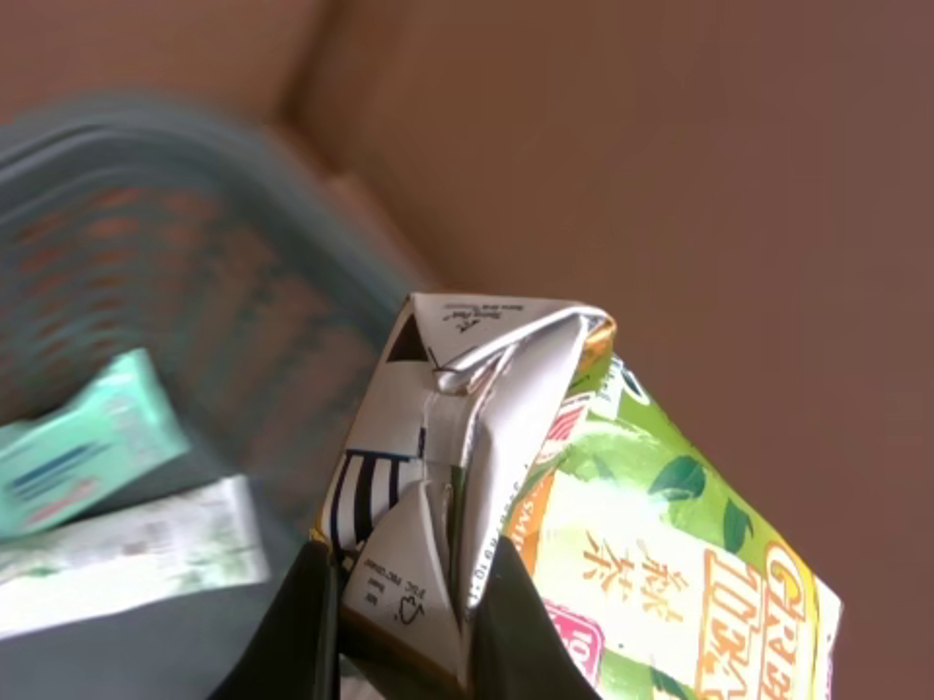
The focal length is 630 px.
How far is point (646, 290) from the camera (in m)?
0.53
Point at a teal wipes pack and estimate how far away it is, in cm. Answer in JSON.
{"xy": [30, 473], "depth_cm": 39.4}
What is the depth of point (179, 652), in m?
0.41
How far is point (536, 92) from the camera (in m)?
0.50
